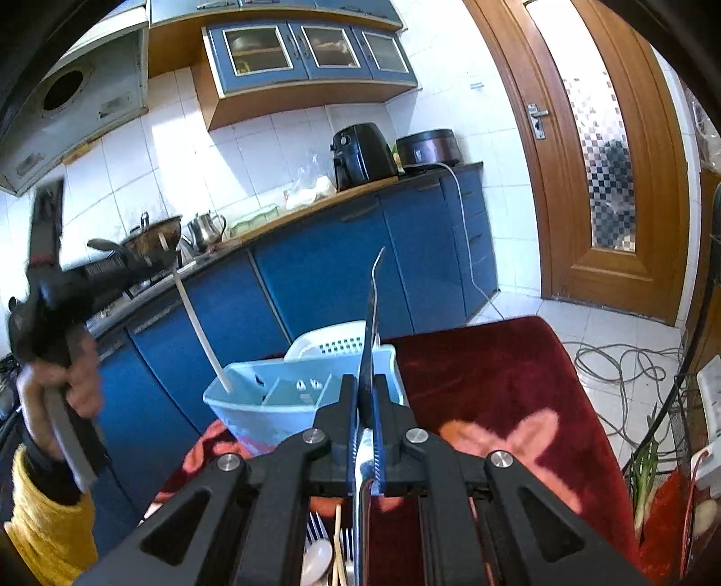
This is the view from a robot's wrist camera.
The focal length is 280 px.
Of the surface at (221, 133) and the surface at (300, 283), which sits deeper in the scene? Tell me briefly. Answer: Looks like the surface at (221, 133).
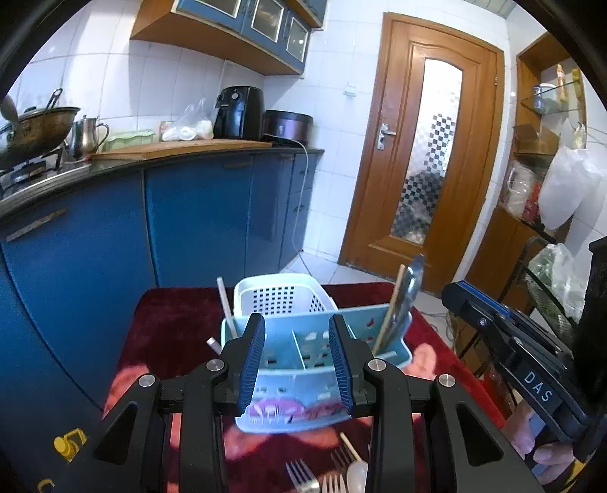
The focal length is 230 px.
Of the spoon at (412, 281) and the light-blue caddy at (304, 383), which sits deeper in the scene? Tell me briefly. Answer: Looks like the spoon.
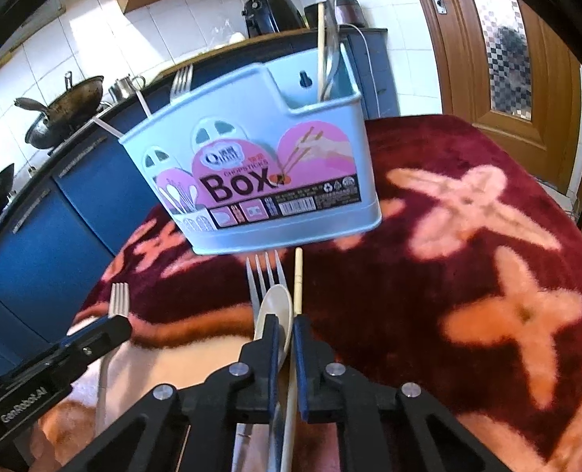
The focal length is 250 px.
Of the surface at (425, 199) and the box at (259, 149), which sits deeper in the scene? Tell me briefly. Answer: Looks like the surface at (425, 199).
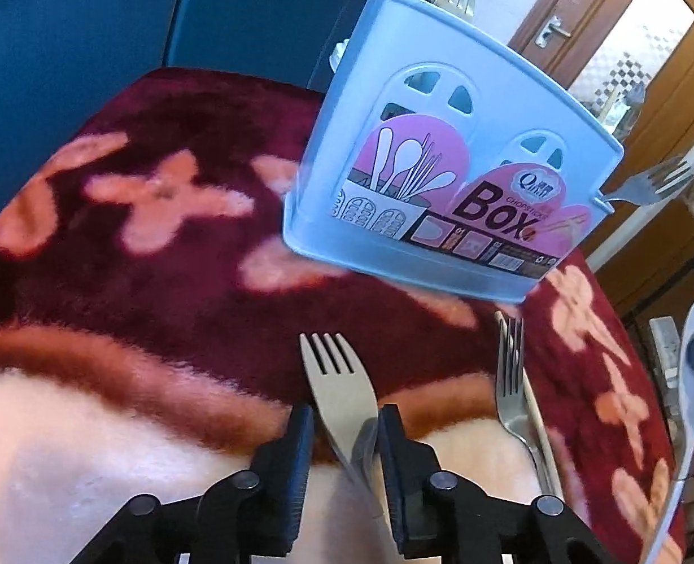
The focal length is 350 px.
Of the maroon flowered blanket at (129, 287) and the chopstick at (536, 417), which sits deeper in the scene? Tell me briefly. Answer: Looks like the chopstick.
